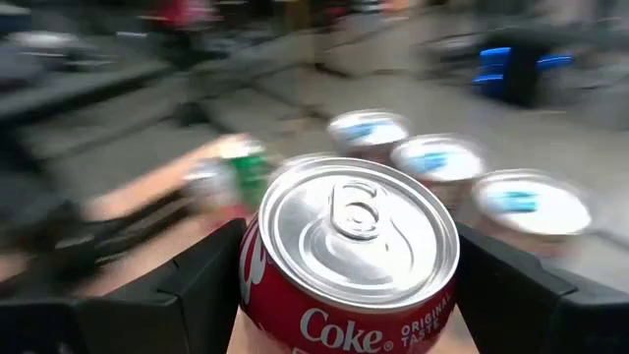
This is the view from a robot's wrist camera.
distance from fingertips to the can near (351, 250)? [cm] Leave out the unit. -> 2.9
